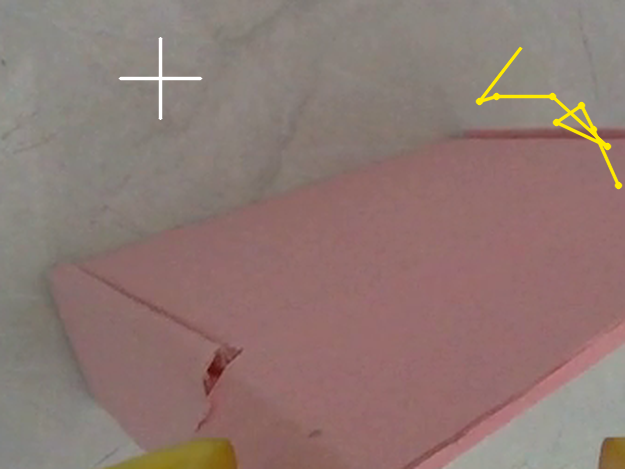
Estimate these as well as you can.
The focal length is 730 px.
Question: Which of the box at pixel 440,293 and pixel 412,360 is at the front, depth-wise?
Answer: Pixel 412,360

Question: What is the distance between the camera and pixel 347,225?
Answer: ~18.4 cm

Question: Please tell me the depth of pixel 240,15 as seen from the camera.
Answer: ~22.8 cm

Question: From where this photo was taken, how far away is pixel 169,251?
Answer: ~19.6 cm

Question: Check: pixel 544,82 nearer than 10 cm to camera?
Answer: No

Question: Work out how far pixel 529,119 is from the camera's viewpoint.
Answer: ~29.4 cm

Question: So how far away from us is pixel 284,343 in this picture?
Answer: ~12.5 cm

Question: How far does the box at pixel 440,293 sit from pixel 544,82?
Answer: ~19.9 cm

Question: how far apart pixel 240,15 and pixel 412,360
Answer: ~15.2 cm

